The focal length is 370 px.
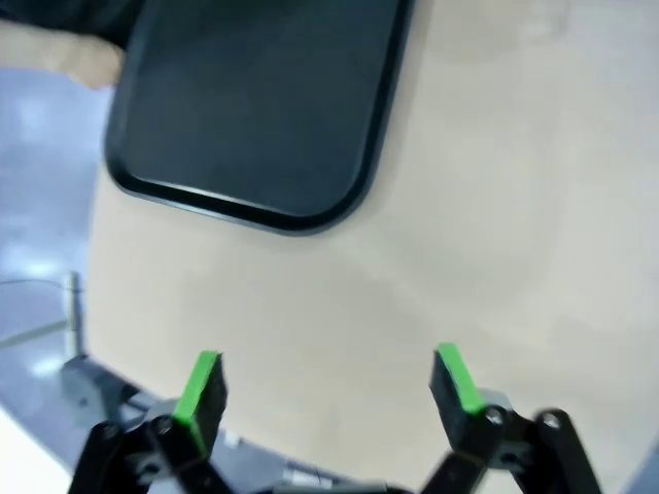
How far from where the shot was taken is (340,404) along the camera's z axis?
0.933 feet

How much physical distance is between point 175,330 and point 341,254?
17.2 cm

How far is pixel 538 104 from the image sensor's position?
224mm

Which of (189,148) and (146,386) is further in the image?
(146,386)

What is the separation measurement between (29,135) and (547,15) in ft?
7.834

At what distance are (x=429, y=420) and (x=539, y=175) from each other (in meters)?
0.202

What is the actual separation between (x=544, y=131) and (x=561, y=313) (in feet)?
0.435

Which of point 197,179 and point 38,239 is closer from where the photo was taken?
point 197,179

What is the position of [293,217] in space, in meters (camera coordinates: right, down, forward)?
(-0.025, -0.027, 0.274)

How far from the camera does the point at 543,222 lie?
23.2 cm

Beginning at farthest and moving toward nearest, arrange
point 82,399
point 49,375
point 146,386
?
1. point 49,375
2. point 82,399
3. point 146,386

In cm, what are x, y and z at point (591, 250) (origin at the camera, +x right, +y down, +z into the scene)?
(19.1, -0.2, 22.4)

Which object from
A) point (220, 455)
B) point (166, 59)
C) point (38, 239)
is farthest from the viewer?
point (38, 239)

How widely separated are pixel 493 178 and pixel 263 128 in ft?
0.574

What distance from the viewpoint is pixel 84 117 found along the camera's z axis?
1427mm

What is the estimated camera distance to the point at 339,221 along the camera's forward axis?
0.254 m

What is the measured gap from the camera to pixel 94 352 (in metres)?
0.355

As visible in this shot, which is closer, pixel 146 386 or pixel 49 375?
pixel 146 386

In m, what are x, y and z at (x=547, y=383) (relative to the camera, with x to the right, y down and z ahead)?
(0.169, 0.100, 0.241)

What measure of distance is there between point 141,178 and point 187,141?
0.198 feet

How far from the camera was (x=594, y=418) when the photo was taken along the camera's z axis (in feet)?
0.759

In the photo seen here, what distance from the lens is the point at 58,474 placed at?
1.500 feet

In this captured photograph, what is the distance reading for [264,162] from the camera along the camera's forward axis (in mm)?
277
